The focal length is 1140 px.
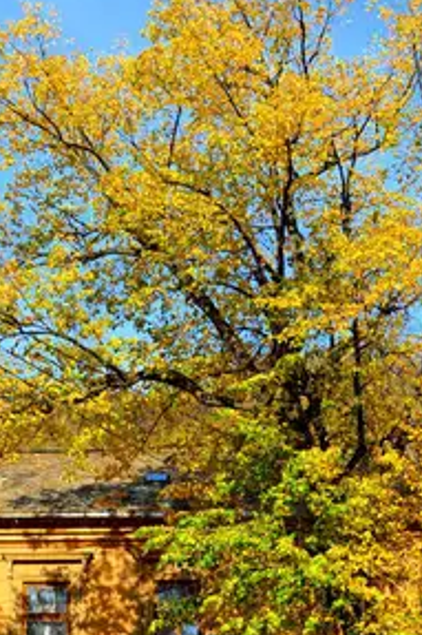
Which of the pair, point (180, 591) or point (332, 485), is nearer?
point (332, 485)

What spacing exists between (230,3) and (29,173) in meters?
4.57

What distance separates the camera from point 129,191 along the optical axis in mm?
18245

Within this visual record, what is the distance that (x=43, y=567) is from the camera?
24499mm

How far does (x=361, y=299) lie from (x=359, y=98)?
3.67 m

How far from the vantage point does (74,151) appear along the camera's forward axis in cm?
1958

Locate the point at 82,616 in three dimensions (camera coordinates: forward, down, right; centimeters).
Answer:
(2414, 630, -270)

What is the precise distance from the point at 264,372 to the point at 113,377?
2.42 meters

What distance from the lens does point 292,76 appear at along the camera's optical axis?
60.1 feet

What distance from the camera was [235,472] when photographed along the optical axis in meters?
17.9

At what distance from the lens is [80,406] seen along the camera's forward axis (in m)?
17.9

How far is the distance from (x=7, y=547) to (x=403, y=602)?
427 inches

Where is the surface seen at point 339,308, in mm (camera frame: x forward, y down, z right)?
(16755, -131, 1892)

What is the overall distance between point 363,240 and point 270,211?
2.16 metres

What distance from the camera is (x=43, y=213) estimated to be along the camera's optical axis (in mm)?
19551

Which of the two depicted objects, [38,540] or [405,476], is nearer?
[405,476]

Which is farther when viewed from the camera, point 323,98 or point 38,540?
point 38,540

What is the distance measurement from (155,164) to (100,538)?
9.44 metres

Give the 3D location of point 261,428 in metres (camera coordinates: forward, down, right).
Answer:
(16.79, 1.63, 0.75)

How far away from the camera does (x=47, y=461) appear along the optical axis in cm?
2827

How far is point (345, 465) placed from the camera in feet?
58.9
